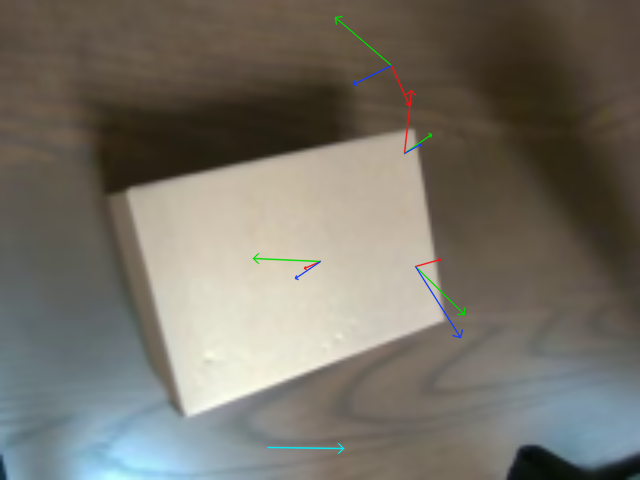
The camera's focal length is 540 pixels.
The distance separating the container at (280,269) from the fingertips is 9 inches.
